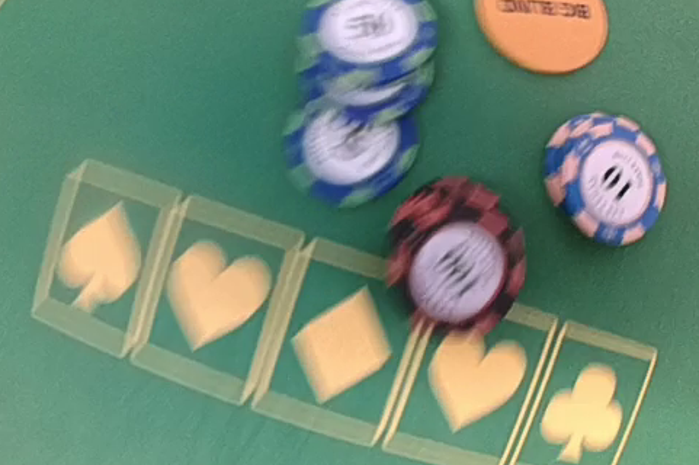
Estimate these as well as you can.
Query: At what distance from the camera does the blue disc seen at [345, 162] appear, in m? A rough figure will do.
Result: approximately 0.15 m
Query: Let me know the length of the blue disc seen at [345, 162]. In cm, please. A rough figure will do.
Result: approximately 4 cm
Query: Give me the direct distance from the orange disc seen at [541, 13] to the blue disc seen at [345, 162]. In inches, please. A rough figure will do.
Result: approximately 4 in
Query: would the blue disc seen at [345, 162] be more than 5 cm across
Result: no
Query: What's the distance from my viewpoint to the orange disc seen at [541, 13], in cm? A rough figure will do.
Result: approximately 16 cm
